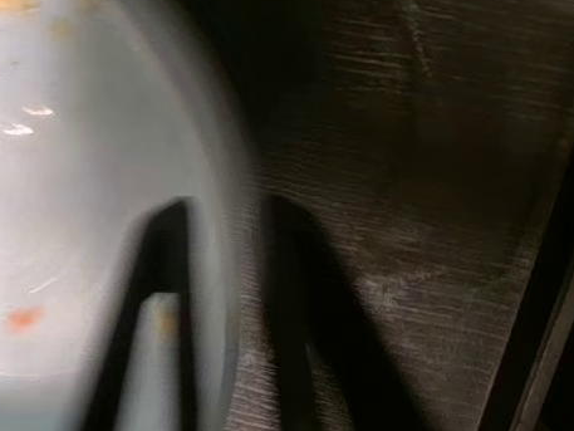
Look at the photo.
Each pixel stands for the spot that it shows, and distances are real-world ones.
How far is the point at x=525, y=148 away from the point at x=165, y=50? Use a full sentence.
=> The 3D distance between the point at x=525, y=148 and the point at x=165, y=50 comes to 71 millimeters.
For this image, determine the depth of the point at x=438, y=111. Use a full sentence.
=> The camera depth at the point at x=438, y=111 is 161 millimeters.
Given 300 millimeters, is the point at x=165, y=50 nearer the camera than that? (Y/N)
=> Y
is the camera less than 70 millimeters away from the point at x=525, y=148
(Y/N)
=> N
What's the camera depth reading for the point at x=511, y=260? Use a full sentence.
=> The camera is separated from the point at x=511, y=260 by 168 millimeters.
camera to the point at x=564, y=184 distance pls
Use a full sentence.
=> The camera depth at the point at x=564, y=184 is 164 millimeters.
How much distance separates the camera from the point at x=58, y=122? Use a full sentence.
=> From the viewpoint of this photo, the point at x=58, y=122 is 150 millimeters away.
